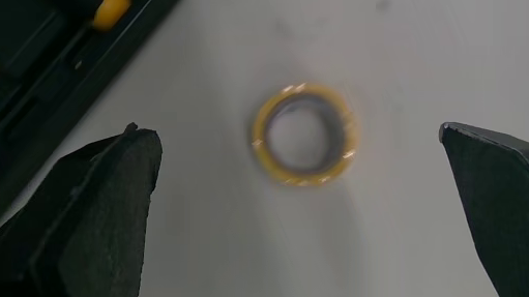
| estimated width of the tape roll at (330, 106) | 5.0 cm |
